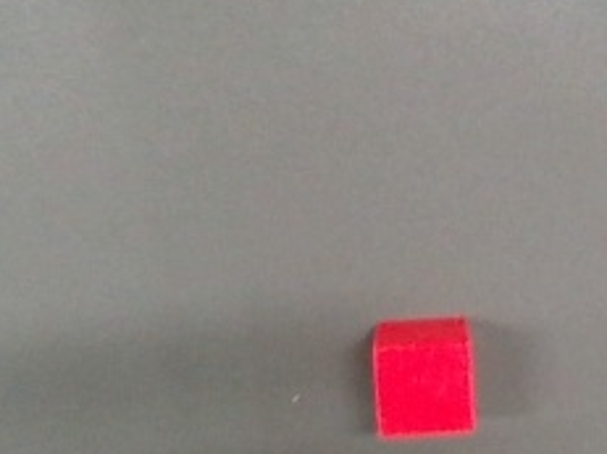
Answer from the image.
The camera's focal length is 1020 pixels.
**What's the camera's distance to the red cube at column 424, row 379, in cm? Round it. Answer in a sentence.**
It's about 37 cm away.

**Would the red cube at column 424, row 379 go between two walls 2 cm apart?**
no

